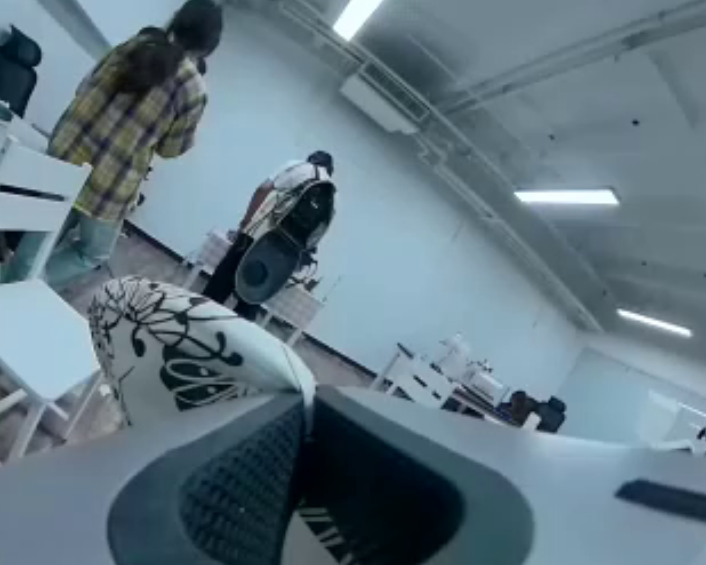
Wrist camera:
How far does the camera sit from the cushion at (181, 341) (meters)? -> 0.108 m
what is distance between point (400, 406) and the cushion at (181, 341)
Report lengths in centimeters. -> 7.4 cm
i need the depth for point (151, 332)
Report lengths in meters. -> 0.109 m
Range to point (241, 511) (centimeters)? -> 7.7 cm
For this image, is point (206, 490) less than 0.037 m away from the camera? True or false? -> false
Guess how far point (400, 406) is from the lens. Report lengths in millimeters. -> 105 mm
